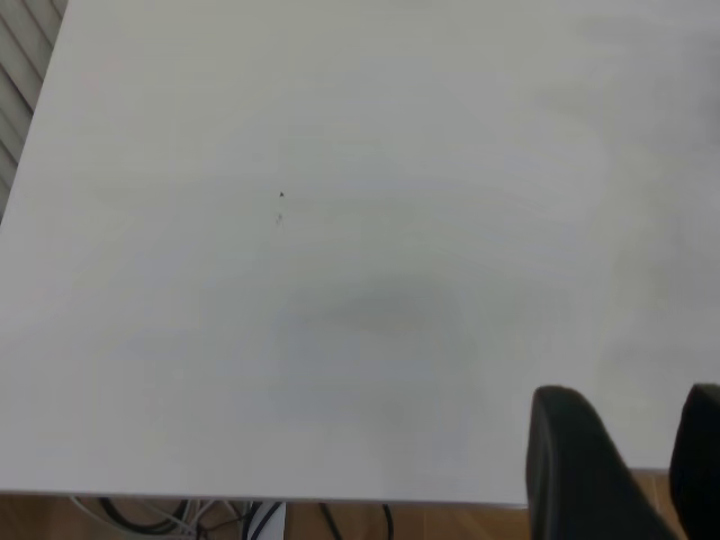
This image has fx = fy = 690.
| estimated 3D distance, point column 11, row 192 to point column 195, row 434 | 0.260 m |
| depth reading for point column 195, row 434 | 0.475 m |
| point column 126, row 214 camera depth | 0.551 m |
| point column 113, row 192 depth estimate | 0.560 m |
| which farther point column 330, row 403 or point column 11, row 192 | Point column 11, row 192 |
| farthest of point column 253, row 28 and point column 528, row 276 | Point column 253, row 28 |
